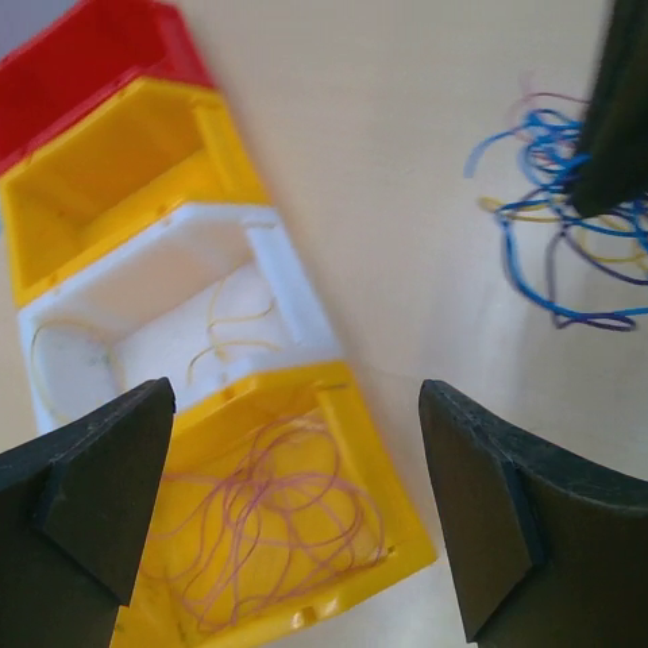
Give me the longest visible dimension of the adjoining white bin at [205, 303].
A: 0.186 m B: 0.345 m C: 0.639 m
A
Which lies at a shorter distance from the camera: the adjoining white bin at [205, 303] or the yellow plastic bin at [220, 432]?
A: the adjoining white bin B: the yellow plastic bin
B
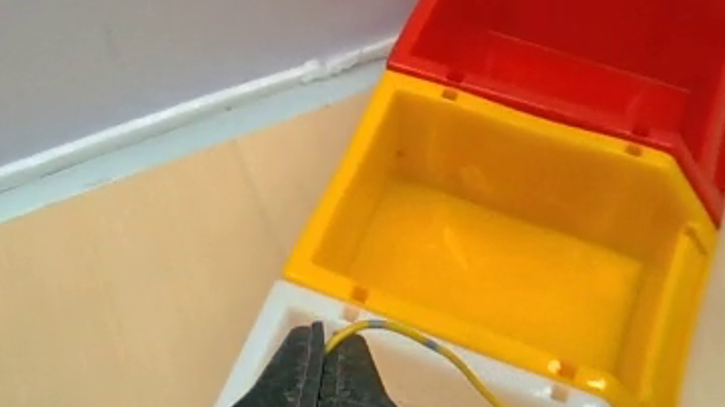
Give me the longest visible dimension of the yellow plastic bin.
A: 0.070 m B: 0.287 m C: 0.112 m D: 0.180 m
D
